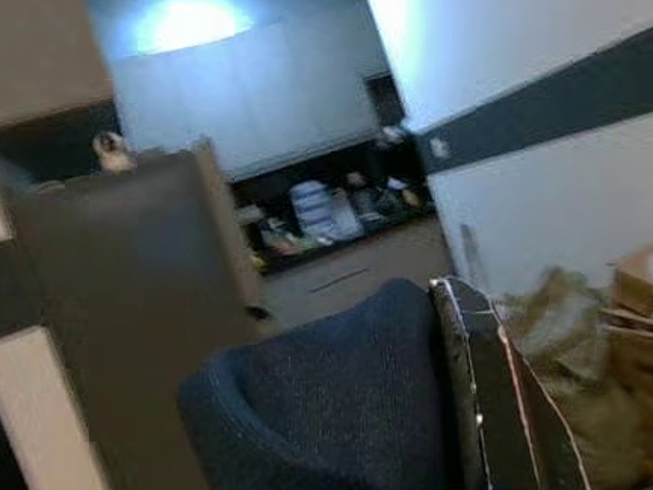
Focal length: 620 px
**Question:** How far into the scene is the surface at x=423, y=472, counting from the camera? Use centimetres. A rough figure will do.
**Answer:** Approximately 7 centimeters

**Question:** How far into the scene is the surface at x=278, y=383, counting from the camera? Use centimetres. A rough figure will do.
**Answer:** Approximately 9 centimeters

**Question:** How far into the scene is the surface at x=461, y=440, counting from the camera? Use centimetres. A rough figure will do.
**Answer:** Approximately 7 centimeters

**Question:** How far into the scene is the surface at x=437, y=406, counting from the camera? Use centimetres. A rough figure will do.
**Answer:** Approximately 8 centimeters

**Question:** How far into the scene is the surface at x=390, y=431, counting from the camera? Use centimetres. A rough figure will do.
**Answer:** Approximately 8 centimeters

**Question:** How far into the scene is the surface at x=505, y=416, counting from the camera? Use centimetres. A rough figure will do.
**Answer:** Approximately 7 centimeters

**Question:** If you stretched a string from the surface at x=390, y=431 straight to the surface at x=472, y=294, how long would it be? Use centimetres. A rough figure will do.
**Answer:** Approximately 3 centimeters

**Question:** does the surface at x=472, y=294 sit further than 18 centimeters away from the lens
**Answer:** No

